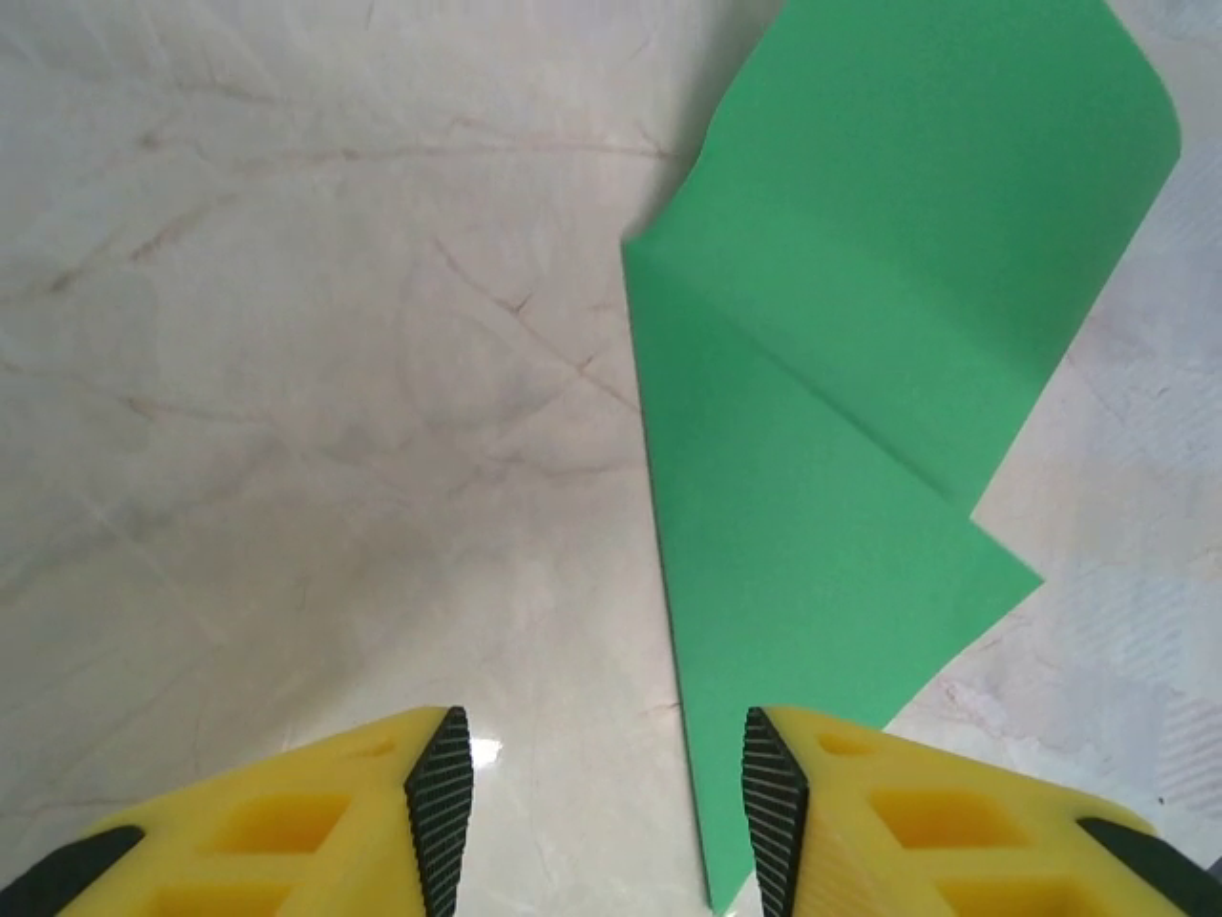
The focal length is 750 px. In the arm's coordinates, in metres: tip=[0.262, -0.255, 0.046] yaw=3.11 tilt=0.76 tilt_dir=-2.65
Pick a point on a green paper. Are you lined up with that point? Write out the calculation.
Green paper: pixel (888, 243)
Going straight down, the gripper lands at: (482, 675)
Gap right in the image: about 0.089 m
Gap up in the image: about 0.072 m
Image right, in the arm's axes = (cos(yaw), sin(yaw)) = (cos(3.11), sin(3.11)) = (-1.000, 0.032)
Image up, in the arm's axes = (-sin(yaw), cos(yaw)) = (-0.032, -1.000)
Move = gap right * image right + gap up * image up = 0.089 * (-1.000, 0.032) + 0.072 * (-0.032, -1.000) = (-0.091, -0.069) m
New position = tip + move = (0.262, -0.255) + (-0.091, -0.069) = (0.171, -0.324) m
Length of the move = sqrt((-0.091)^2 + (-0.069)^2) = 0.114 m
Lined up (within 0.02 m)? 0.114 >= 0.02, so no
